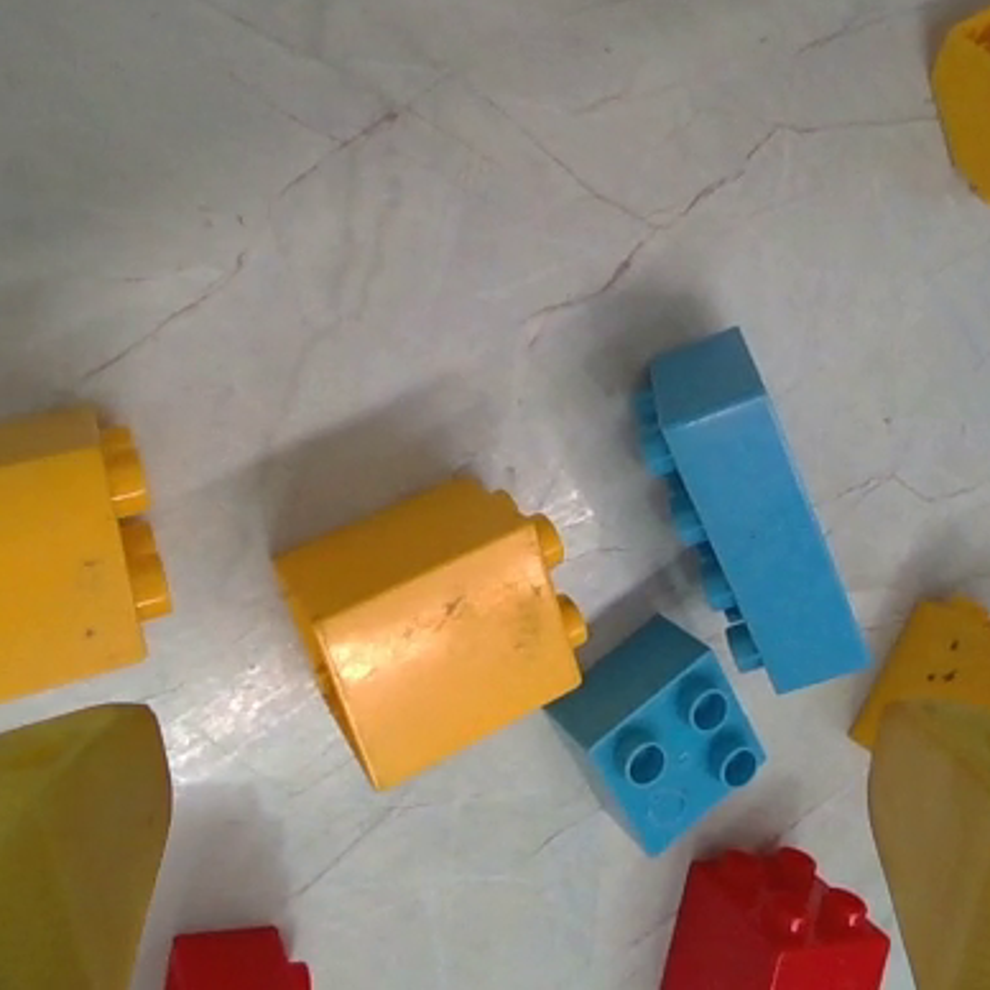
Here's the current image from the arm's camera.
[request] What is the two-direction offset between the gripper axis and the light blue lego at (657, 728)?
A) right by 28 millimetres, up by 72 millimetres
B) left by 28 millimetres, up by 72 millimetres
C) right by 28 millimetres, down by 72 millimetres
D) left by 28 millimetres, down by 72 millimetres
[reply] C
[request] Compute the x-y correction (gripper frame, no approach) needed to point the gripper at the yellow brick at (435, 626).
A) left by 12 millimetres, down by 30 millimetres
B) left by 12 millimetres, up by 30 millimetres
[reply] A
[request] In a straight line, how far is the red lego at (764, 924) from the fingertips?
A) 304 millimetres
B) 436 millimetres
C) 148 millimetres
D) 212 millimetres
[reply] C
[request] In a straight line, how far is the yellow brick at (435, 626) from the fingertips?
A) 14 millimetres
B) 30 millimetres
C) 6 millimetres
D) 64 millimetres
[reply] D
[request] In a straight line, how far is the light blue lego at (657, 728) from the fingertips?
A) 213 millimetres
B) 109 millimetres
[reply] B
